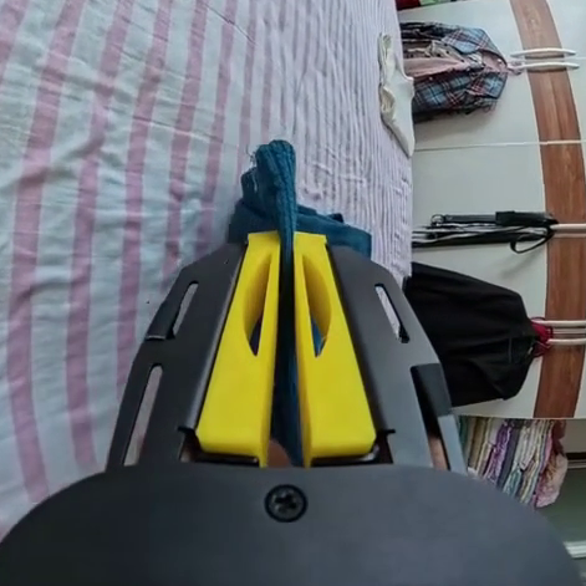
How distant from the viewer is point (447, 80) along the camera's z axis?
2.083 meters

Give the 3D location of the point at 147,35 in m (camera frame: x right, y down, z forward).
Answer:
(-0.146, -0.252, 0.267)

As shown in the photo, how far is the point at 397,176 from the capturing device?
1.371 metres

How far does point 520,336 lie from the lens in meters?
2.186

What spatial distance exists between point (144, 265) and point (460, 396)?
101.12 inches

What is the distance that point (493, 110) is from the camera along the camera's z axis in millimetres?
2227

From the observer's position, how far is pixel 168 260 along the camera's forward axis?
339 millimetres

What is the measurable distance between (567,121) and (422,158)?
124.0cm

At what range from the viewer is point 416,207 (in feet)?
8.506

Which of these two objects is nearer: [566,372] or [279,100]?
[279,100]

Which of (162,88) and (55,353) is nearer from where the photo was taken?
(55,353)

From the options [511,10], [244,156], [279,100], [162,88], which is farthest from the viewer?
[511,10]

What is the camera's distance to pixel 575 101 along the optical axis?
1.918 meters

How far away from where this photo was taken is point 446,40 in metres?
2.032

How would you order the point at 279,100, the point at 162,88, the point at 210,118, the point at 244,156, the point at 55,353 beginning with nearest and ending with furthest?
the point at 55,353, the point at 162,88, the point at 210,118, the point at 244,156, the point at 279,100

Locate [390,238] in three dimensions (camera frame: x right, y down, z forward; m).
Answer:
(0.359, -0.195, 1.254)

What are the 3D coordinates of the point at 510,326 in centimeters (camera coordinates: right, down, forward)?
(152.4, 28.3, 221.7)

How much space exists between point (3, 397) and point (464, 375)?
2636 millimetres

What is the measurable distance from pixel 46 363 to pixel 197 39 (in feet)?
1.228

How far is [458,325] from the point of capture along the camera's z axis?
2.353 meters

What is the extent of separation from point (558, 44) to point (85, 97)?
3389 millimetres

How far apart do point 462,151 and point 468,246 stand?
0.741 m

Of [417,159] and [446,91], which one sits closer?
[446,91]
